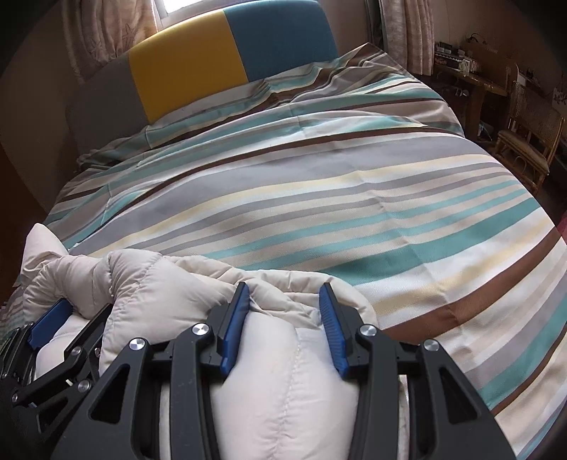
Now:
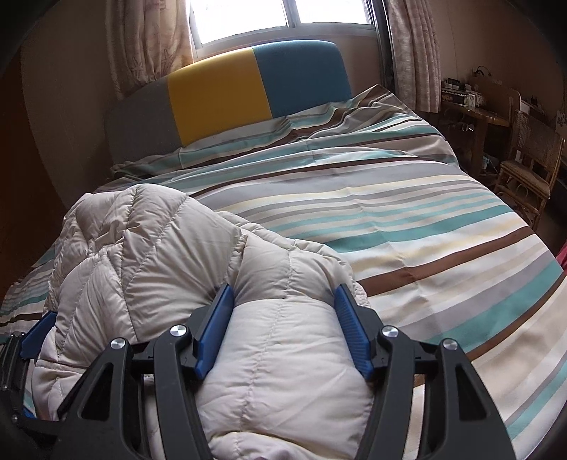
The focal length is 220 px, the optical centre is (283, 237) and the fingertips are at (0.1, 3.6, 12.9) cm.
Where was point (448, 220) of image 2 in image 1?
[485, 222]
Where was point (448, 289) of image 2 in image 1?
[493, 330]
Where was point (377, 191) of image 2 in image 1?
[396, 177]
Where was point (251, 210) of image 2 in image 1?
[227, 213]
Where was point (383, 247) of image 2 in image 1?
[417, 273]
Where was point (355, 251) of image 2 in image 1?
[380, 281]
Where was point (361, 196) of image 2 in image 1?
[378, 185]
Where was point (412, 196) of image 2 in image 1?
[440, 184]
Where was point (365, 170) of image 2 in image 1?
[373, 144]
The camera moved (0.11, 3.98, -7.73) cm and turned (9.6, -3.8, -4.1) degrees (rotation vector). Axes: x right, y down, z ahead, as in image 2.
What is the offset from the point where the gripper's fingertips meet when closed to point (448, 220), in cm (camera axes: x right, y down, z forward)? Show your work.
Match in image 1: (485, 222)
Lens distortion: too large to triangulate
Depth by eye ≈ 19.4 cm
Right of the camera ≈ 18.5 cm
Down from the camera ≈ -1.8 cm
Offset = (right, down, depth) - fingertips = (18.5, -1.8, 19.4) - (0.1, 3.6, 12.9) = (18.4, -5.4, 6.5) cm
Is that point where the fingertips would close? no
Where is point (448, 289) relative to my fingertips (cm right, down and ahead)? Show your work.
Match in image 1: (493, 330)
Lens distortion: too large to triangulate
Depth by eye ≈ 13.8 cm
Right of the camera ≈ 13.6 cm
Down from the camera ≈ 4.3 cm
Offset = (right, down, depth) - fingertips = (13.6, 4.3, 13.8) - (0.1, 3.6, 12.9) = (13.5, 0.7, 0.9) cm
Is that point where the fingertips would close? no
